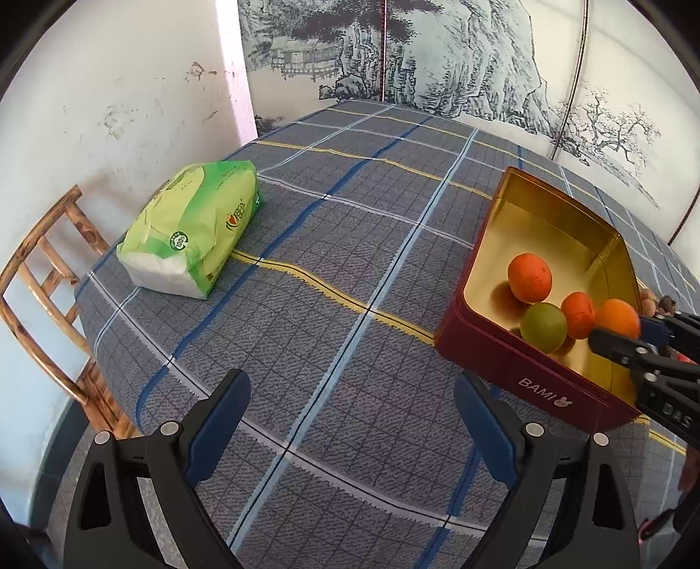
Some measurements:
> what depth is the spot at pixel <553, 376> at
Roughly 0.115 metres.
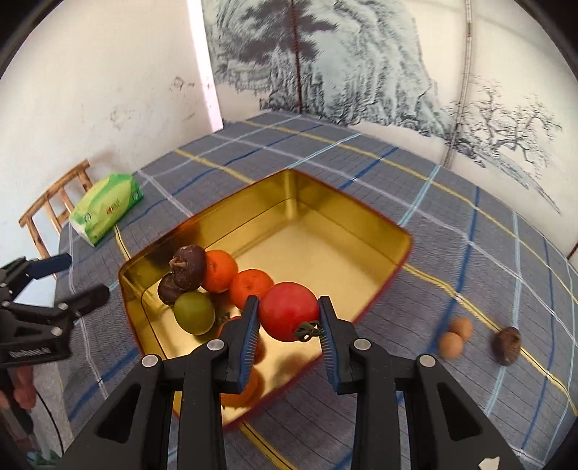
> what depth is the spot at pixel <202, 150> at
Roughly 0.455 metres.
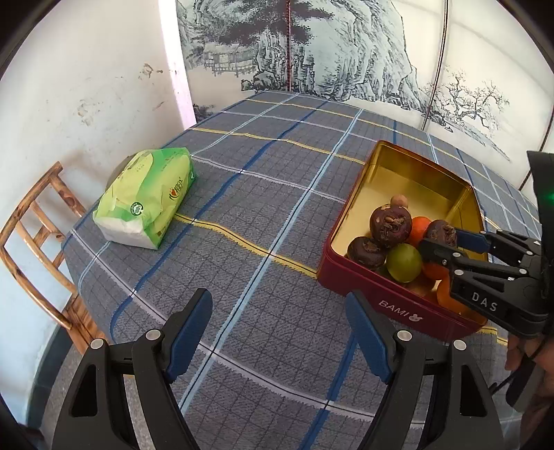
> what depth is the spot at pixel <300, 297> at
Roughly 0.184 metres.
